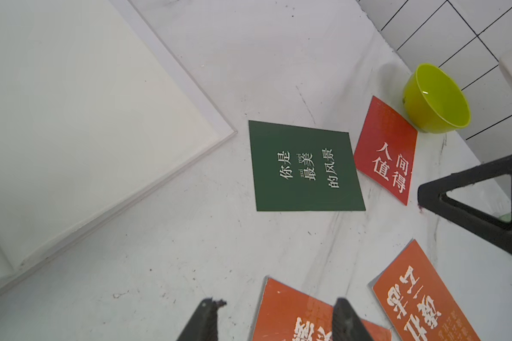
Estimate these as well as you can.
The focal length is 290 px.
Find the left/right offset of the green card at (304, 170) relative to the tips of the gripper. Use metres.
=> right 0.042
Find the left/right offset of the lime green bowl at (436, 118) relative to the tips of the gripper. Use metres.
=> right 0.243
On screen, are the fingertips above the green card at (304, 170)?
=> no
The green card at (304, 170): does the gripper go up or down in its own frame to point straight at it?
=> down
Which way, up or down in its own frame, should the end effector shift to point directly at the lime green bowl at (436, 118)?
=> down
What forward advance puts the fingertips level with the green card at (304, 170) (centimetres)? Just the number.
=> 22.4
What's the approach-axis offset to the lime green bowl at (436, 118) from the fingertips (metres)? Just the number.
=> 0.330
